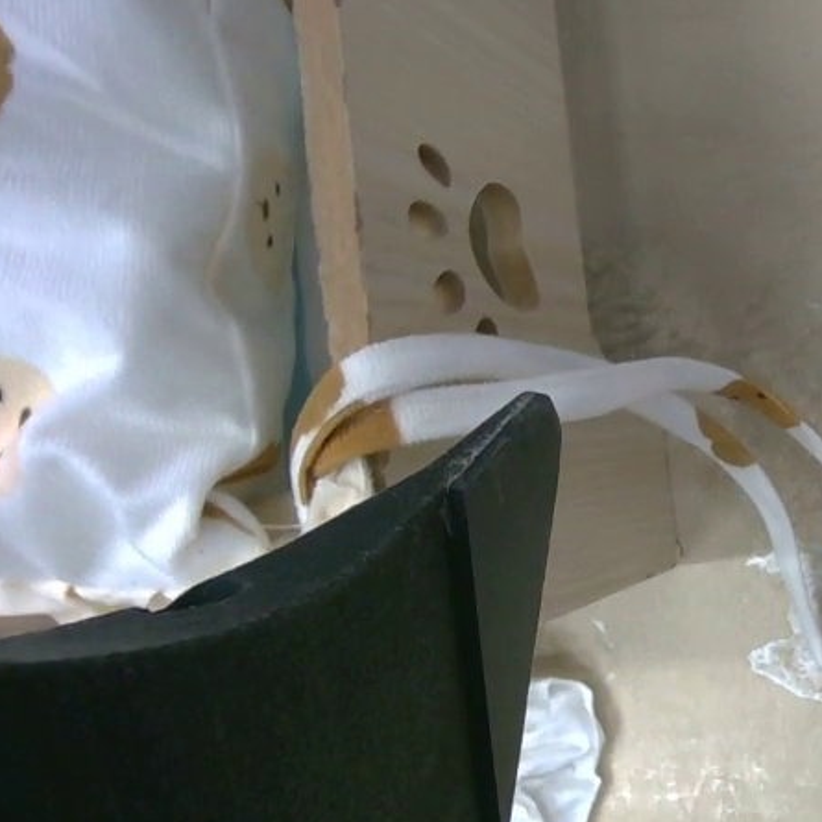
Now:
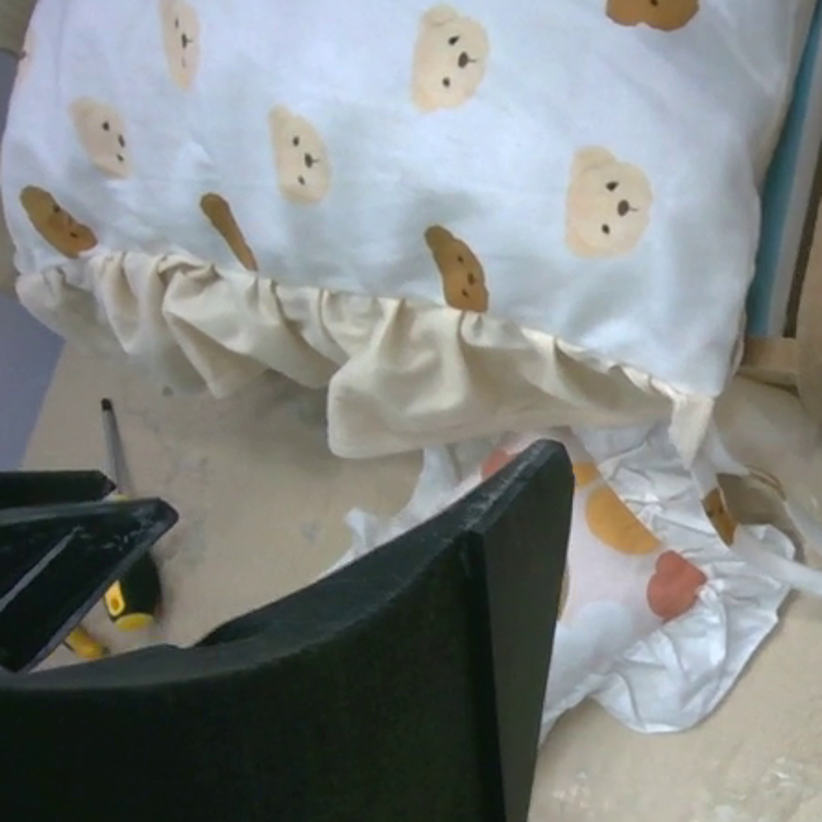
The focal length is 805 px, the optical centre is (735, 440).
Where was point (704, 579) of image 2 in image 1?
hidden
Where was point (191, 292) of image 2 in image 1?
out of view
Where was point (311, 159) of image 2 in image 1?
out of view
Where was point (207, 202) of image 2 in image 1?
out of view
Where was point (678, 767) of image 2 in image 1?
out of view
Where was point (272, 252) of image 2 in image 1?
out of view
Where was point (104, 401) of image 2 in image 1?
out of view
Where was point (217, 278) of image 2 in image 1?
out of view
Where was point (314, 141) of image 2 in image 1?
out of view
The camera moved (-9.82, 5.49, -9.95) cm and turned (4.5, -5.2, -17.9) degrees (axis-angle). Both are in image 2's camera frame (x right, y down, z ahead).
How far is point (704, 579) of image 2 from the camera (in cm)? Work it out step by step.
In image 1: hidden, so can't triangulate
Depth ~ 40.8 cm
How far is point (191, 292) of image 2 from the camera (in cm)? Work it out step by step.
In image 1: out of view, so can't triangulate
Depth ~ 41.4 cm
